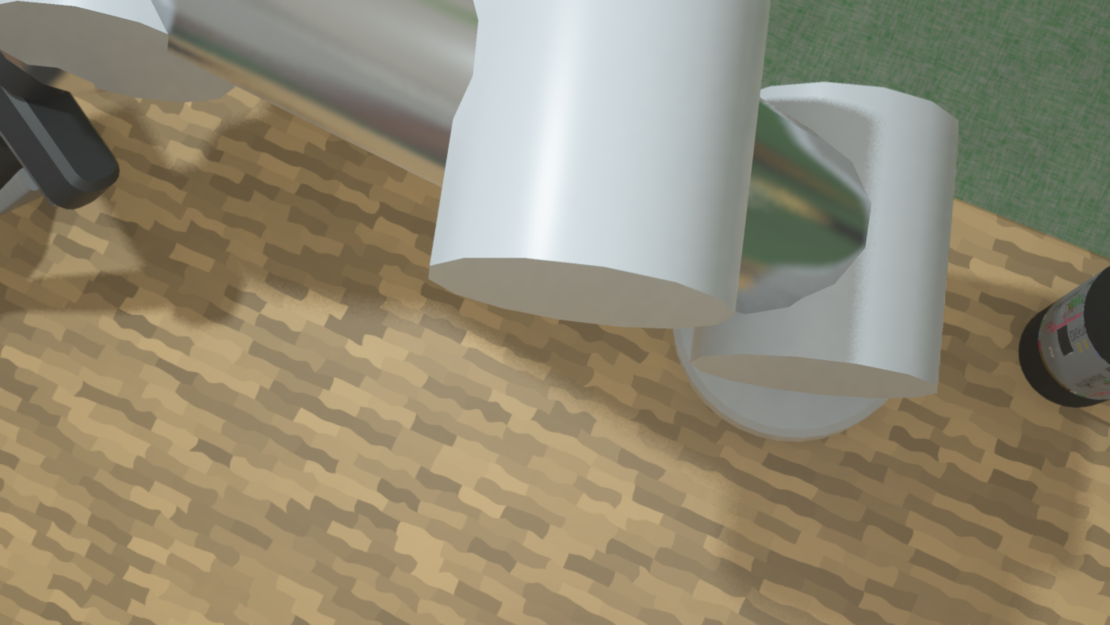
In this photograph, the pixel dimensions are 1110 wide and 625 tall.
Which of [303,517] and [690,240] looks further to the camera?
[303,517]

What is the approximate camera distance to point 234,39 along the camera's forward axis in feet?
1.440

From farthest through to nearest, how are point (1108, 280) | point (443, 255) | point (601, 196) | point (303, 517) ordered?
1. point (303, 517)
2. point (1108, 280)
3. point (443, 255)
4. point (601, 196)

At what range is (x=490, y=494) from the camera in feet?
2.289

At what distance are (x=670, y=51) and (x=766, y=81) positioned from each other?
119.2 cm

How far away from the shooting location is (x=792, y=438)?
0.660m

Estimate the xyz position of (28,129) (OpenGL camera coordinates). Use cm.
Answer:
(-25.1, 8.7, -57.1)

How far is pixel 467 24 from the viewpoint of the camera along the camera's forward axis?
0.393m

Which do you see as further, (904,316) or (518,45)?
(904,316)

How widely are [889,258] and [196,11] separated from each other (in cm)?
27.9

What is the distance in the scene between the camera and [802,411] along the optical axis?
2.141 ft

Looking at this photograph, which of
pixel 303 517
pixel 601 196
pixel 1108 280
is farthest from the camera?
pixel 303 517

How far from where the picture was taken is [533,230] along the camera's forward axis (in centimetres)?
35.4

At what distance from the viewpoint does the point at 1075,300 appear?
0.586 meters

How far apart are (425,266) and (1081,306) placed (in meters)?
0.366

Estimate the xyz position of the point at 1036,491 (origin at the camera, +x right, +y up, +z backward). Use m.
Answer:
(0.267, -0.099, -0.665)

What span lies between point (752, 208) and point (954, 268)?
32.4 centimetres

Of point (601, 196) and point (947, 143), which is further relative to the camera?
point (947, 143)

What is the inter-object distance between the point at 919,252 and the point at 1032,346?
21.8 centimetres

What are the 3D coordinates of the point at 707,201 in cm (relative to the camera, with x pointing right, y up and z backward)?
(4.7, 3.4, -36.9)

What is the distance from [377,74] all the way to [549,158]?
0.272ft

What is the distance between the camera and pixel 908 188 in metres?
0.474

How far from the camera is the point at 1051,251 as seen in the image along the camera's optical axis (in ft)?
2.259
